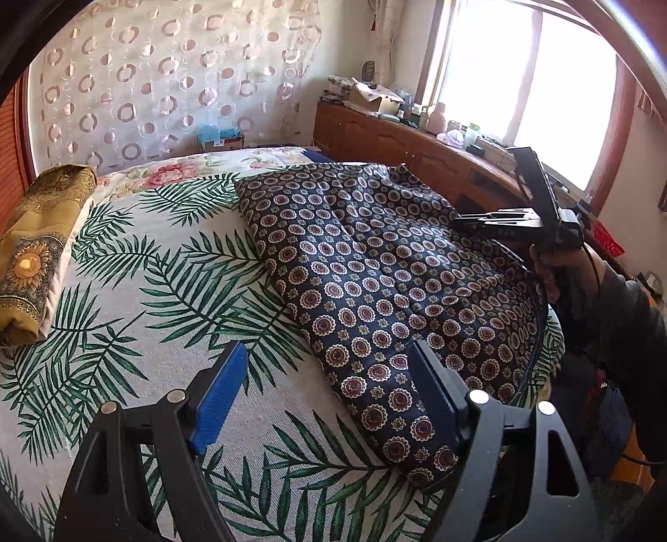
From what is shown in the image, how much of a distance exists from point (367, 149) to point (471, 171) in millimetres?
772

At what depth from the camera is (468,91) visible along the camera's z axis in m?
1.218

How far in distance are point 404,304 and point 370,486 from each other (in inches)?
5.43

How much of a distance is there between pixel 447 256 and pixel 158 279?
284mm

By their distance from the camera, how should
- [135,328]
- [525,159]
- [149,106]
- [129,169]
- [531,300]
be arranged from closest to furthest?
[135,328]
[525,159]
[531,300]
[129,169]
[149,106]

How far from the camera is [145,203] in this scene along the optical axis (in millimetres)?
272

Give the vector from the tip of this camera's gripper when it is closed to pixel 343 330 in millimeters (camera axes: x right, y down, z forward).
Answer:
(12, -1, 43)

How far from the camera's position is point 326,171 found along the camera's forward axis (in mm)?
304

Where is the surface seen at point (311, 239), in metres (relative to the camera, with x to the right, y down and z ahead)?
(-0.013, -0.036, 0.224)

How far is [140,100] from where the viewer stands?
1080mm

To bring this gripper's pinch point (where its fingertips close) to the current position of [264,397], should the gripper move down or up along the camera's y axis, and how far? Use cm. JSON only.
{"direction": "down", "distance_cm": 3.6}

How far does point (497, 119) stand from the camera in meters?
1.152

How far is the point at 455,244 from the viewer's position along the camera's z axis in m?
0.278

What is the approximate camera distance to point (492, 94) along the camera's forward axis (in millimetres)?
1093

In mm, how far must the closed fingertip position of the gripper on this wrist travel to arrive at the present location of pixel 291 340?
53

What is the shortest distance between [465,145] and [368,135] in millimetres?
650

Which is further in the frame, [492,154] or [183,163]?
[492,154]

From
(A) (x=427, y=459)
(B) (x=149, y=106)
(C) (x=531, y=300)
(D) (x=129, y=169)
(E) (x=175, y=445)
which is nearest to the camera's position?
(E) (x=175, y=445)

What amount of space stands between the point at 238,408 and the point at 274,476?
0.152 ft

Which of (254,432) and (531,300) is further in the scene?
(531,300)

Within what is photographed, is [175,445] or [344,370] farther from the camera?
[344,370]

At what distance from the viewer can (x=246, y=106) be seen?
1.559 m

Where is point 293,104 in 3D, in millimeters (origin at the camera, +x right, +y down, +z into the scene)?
(-265, -1423, 1717)

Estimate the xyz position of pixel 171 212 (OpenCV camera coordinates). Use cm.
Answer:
(-18.8, -8.2, 26.4)

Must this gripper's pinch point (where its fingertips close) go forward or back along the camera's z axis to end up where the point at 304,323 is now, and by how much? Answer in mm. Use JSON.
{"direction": "forward", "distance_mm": 49}

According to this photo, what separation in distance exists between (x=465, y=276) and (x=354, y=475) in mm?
205

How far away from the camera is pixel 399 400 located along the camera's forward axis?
0.140 m
